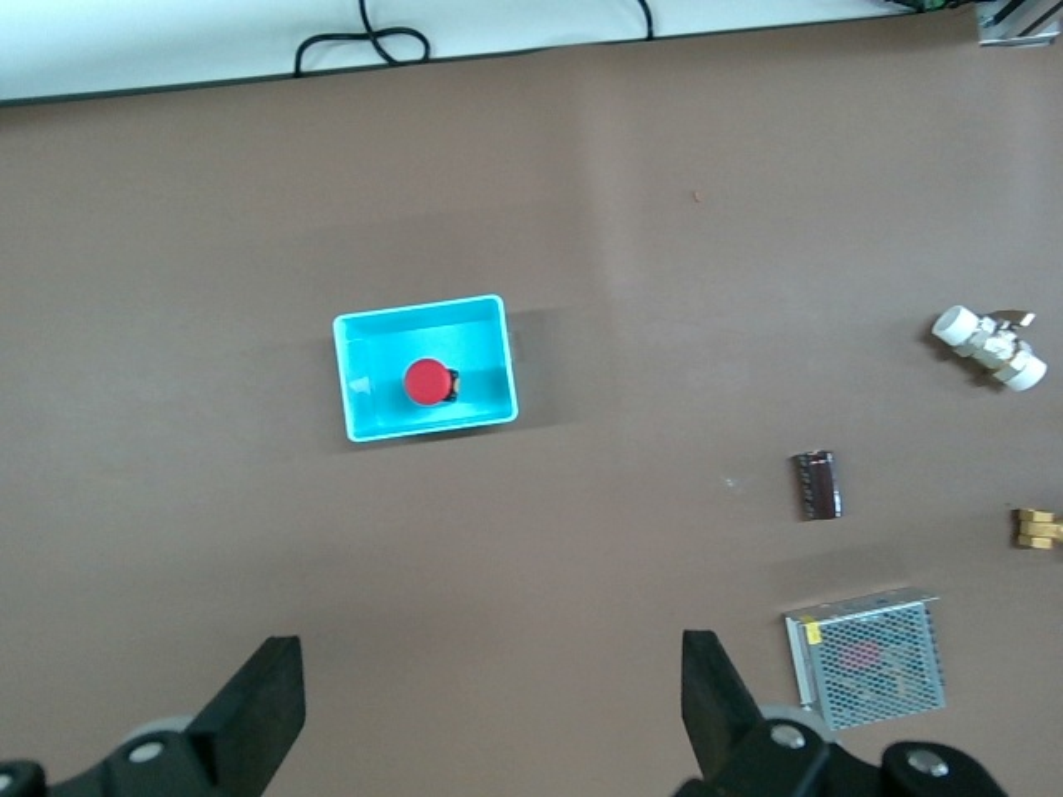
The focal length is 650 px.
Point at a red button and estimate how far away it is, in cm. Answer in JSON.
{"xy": [429, 381], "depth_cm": 53.1}
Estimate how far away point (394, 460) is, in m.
0.61
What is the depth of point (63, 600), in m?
0.61
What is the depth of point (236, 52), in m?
0.62
